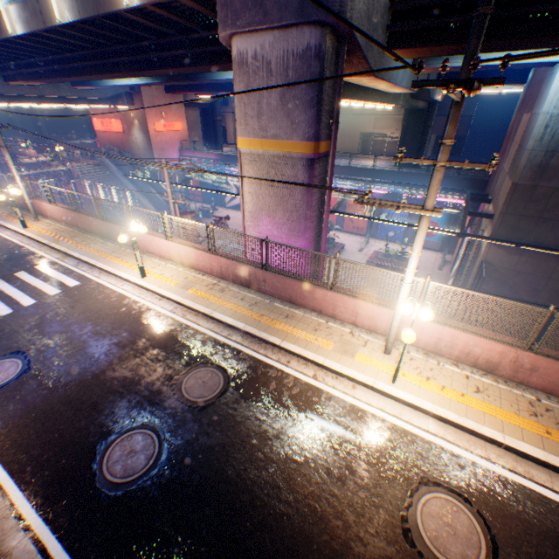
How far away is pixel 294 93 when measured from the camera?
836 centimetres

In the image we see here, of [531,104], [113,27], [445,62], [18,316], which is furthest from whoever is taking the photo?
[531,104]

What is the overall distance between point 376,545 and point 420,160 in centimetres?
700

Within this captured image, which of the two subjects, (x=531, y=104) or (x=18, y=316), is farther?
(x=531, y=104)

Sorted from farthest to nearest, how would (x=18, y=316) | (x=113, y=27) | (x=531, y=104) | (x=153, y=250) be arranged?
1. (x=531, y=104)
2. (x=113, y=27)
3. (x=153, y=250)
4. (x=18, y=316)

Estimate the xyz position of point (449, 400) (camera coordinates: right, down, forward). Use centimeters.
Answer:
(408, 290, 671)

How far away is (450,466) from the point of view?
18.5ft

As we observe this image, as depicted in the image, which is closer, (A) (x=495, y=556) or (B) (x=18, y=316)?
(A) (x=495, y=556)

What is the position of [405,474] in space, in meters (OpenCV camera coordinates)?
(2.49, 3.85, 5.51)

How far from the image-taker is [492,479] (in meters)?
5.46

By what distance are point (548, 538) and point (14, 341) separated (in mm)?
13457

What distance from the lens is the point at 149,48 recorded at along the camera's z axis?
1518cm

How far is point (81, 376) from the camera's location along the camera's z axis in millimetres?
7449

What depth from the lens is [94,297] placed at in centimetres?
1063

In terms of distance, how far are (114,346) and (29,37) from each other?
19122 mm

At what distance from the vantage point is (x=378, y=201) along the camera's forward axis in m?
6.46

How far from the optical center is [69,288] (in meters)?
11.1

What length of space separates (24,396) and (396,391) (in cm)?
918

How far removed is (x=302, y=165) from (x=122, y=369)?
821 cm

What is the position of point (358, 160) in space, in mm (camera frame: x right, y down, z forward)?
(12143, -18316, 42938)

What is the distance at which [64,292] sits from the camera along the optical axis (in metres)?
10.9

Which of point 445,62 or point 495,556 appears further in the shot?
point 495,556

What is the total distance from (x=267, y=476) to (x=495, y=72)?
94.7 ft
